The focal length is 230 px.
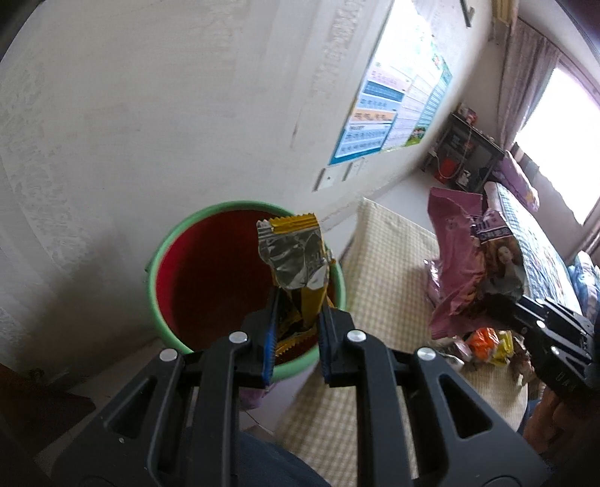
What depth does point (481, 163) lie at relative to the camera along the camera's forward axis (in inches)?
73.29

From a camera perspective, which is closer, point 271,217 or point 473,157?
point 271,217

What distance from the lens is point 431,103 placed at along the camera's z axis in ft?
3.423

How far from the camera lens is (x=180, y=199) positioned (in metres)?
0.359

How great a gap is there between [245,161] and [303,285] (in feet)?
1.252

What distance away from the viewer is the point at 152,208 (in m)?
0.323

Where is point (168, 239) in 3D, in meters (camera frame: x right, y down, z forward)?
(-0.166, 0.005, 0.263)

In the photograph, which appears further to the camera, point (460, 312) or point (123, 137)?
point (123, 137)

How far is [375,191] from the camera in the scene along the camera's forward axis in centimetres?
129.5

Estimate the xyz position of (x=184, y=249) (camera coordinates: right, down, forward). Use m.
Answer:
(-0.164, 0.021, 0.305)

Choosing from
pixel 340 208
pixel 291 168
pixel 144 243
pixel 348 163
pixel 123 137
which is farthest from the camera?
pixel 340 208

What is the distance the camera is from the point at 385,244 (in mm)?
408

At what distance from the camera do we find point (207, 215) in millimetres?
308

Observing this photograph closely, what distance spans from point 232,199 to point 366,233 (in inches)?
10.97

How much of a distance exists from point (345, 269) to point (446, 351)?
0.207 m

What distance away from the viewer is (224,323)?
1.313 ft

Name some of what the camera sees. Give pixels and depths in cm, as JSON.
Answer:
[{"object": "yellow wrapper", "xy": [296, 262], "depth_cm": 9.8}, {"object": "table", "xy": [386, 277], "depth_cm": 35.1}, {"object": "bin", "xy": [158, 270], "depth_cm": 23.5}]

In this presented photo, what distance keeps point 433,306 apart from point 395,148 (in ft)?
3.134
